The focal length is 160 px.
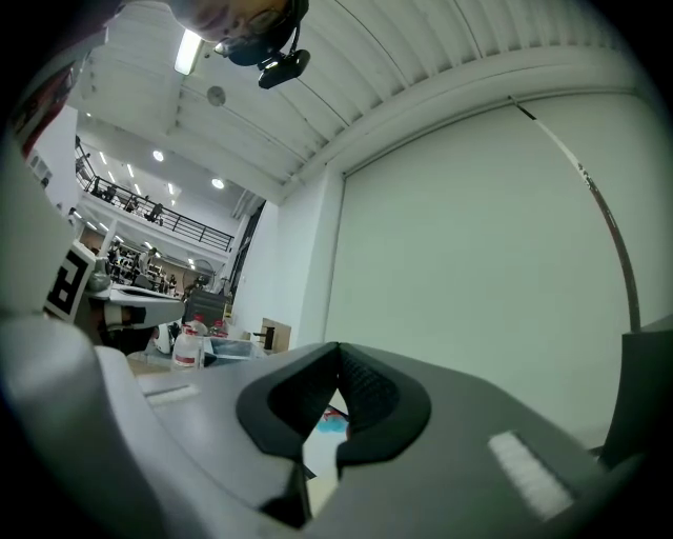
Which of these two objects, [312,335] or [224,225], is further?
[224,225]

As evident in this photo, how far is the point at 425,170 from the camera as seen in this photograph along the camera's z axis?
0.92m

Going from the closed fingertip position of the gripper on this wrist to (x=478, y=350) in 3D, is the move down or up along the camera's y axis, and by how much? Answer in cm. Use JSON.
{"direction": "down", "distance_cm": 29.1}

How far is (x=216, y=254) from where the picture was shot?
17.805 ft

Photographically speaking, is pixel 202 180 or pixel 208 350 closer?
pixel 208 350

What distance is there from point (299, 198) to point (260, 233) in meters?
1.29

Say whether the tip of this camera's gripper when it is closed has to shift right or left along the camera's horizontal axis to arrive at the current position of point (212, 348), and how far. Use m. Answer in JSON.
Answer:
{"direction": "left", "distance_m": 0.908}

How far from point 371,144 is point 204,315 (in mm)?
2630

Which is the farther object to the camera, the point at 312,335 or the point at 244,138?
the point at 244,138

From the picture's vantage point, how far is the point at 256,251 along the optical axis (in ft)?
8.01

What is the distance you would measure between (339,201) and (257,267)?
1475 millimetres

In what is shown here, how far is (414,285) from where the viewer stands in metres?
0.78

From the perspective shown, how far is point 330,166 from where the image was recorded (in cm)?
149.3

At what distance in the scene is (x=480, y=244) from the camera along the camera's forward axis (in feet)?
1.97

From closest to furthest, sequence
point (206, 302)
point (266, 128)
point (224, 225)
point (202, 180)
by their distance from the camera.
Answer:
point (266, 128) < point (206, 302) < point (202, 180) < point (224, 225)

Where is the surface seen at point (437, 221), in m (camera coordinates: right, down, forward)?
(0.537, -0.245, 0.781)

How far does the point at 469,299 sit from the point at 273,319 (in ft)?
4.47

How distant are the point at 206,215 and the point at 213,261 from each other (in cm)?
191.1

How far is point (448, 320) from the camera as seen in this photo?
613 millimetres

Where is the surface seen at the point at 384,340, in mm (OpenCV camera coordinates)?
(236, 399, 793)

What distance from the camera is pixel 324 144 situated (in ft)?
5.19

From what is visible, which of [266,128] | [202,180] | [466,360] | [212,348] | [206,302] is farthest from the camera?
[202,180]

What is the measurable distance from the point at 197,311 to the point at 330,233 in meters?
1.85

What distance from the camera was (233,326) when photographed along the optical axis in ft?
5.47

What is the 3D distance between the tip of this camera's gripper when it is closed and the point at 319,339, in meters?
1.08

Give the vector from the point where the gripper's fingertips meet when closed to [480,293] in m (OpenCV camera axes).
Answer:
(0.609, 0.064, 0.447)

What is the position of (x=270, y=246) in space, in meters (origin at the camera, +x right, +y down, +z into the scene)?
(-0.882, -0.245, 1.919)
